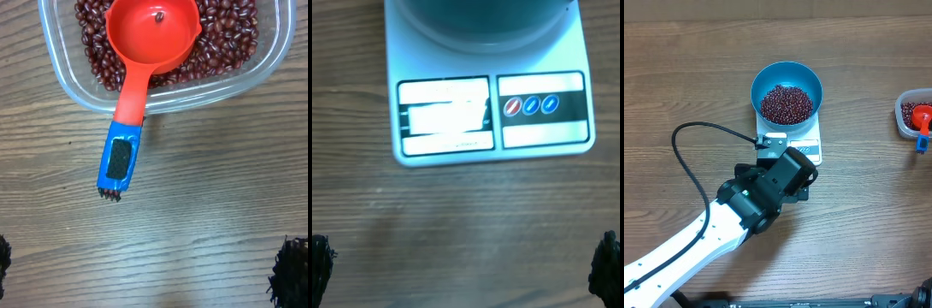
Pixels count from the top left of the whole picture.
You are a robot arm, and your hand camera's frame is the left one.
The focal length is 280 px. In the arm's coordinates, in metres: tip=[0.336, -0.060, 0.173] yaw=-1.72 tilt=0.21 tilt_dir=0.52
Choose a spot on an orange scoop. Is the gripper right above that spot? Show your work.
Orange scoop: at (151, 34)
Going straight down, the gripper lands at: (170, 140)
Gap right in the picture ≈ -0.012 m
Gap up in the picture ≈ 0.088 m
Picture right, in the arm's axes = (cos(yaw), sin(yaw)) = (cos(-1.72), sin(-1.72)) = (-0.149, -0.989)
Picture up, in the arm's axes = (-sin(yaw), cos(yaw)) = (0.989, -0.149)
Move = gap right * picture right + gap up * picture up = -0.012 * (-0.149, -0.989) + 0.088 * (0.989, -0.149) = (0.089, -0.001) m
Goal = tip + move = (0.336, -0.060) + (0.089, -0.001) = (0.425, -0.061) m
Length of the move = sqrt(0.089^2 + (-0.001)^2) = 0.089 m
Lined up (within 0.02 m)? 0.089 >= 0.02, so no
